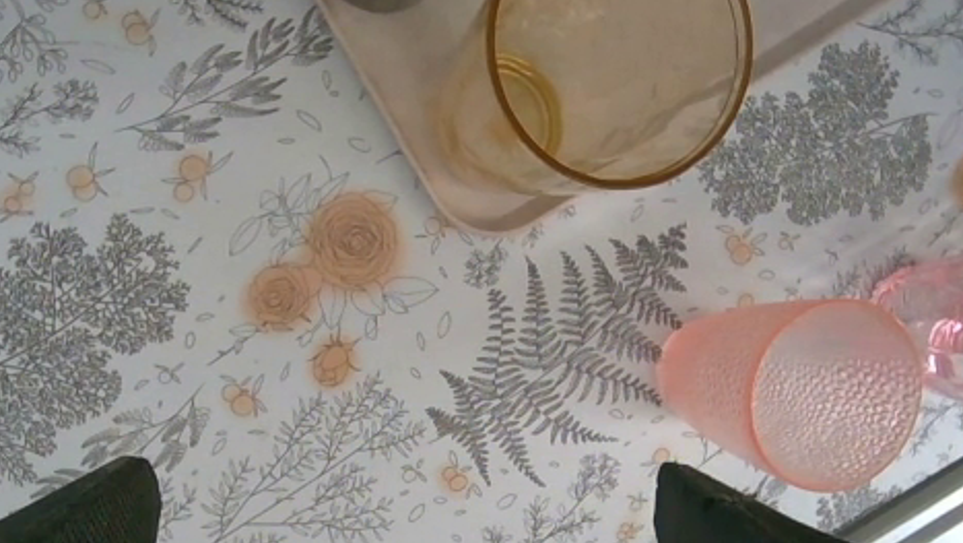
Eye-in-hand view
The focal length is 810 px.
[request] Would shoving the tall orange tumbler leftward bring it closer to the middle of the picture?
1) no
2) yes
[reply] 2
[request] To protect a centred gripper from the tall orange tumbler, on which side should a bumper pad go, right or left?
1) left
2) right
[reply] 2
